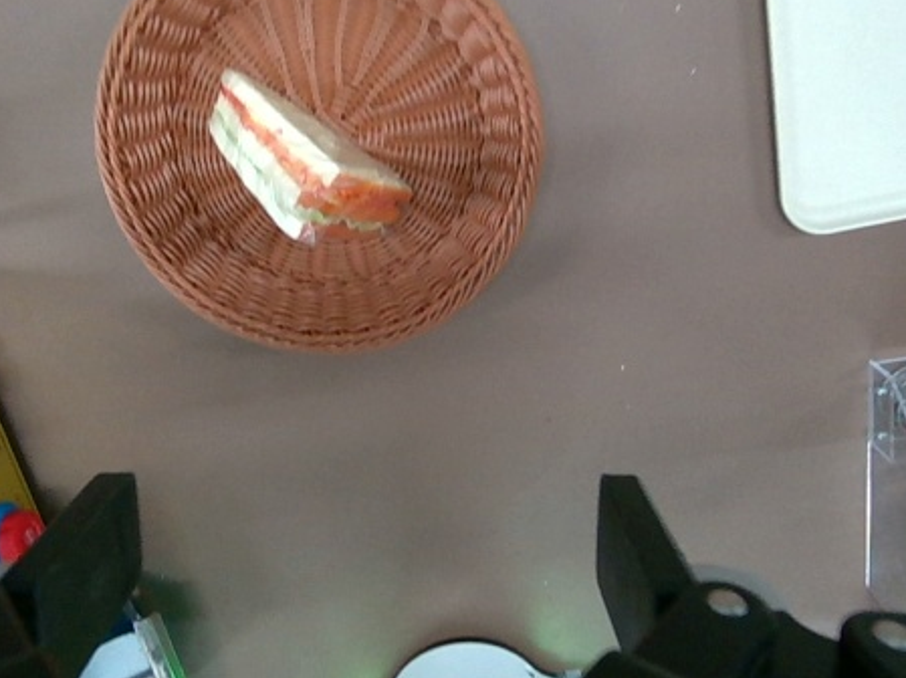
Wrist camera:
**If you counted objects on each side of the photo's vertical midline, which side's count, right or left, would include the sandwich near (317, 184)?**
left

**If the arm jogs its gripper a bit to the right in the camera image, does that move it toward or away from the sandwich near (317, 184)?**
away from

